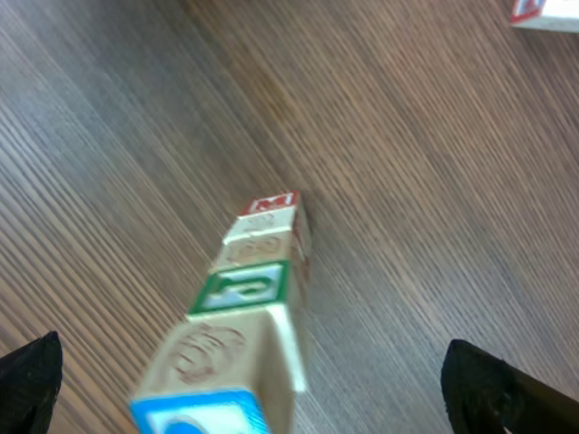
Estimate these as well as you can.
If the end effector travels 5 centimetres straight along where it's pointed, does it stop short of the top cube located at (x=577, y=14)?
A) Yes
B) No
A) Yes
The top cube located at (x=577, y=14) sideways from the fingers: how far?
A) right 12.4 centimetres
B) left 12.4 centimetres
A) right 12.4 centimetres
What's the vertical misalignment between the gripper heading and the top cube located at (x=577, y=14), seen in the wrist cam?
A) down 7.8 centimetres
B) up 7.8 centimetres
B) up 7.8 centimetres
